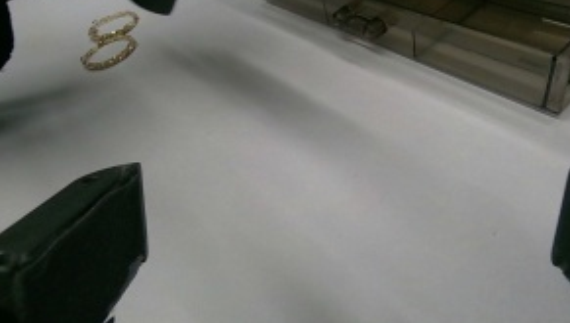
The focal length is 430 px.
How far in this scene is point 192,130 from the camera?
248 mm

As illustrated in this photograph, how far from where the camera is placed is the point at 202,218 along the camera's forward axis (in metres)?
0.203

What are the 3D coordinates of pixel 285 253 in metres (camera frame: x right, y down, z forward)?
(0.000, 0.038, 0.177)

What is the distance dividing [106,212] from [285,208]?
12.2cm

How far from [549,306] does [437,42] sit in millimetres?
141

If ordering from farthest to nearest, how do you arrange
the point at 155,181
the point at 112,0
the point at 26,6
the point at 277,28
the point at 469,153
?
the point at 26,6 → the point at 112,0 → the point at 277,28 → the point at 155,181 → the point at 469,153

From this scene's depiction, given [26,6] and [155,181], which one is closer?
[155,181]

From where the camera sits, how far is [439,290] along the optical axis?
14.9 centimetres

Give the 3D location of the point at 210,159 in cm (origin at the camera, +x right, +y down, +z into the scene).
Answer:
(-3.9, -0.1, 22.7)

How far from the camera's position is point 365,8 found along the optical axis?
0.810ft

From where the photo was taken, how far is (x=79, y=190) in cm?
7.6

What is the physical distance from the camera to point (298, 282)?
0.549 feet

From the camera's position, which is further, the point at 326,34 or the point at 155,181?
the point at 326,34

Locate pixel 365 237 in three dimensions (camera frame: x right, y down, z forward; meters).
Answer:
(0.032, 0.031, 0.171)

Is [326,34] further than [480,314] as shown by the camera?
Yes

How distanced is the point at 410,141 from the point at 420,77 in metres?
0.047

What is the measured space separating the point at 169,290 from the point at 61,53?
0.278 meters

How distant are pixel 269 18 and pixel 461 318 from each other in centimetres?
24.0

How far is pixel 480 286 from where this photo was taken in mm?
145

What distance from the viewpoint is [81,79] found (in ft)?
1.077

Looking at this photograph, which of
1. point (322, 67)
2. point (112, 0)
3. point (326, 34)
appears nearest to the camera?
point (322, 67)

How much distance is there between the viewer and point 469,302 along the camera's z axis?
0.143m

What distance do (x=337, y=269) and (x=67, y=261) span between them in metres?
0.117
